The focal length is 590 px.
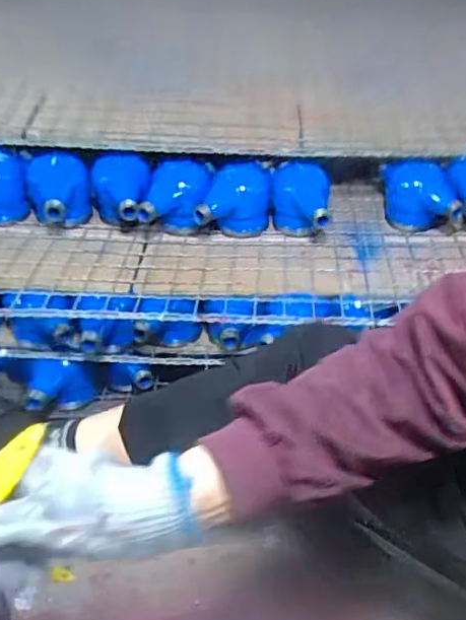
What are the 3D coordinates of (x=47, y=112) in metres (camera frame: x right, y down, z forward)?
(-0.244, -0.259, 0.859)

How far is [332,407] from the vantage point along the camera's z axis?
1.184 feet

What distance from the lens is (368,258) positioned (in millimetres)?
790

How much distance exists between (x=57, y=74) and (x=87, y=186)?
49.9cm

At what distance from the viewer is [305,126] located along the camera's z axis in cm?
86.9

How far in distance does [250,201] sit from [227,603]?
522 mm

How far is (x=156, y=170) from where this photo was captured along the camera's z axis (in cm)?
84.4

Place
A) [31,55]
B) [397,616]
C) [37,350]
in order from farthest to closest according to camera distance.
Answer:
[31,55], [37,350], [397,616]

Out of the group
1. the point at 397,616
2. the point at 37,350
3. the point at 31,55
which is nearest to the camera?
the point at 397,616

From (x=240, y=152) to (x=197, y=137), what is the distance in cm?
6.9

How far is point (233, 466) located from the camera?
353 millimetres

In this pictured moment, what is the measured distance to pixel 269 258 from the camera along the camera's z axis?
2.611 feet

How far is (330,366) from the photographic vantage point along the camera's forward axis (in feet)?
1.28

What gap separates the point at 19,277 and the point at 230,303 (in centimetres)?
26.0

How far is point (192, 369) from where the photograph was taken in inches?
31.04

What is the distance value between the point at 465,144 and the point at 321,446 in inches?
24.45

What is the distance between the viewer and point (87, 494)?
0.33 metres

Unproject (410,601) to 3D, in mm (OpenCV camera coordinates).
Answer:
(229, 376, 708)

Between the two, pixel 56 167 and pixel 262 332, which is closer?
pixel 262 332

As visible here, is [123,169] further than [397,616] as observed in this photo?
Yes

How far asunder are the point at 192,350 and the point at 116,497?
0.47 m

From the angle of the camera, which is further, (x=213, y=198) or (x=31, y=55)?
(x=31, y=55)

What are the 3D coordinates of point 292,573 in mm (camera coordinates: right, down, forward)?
(77, 345, 733)
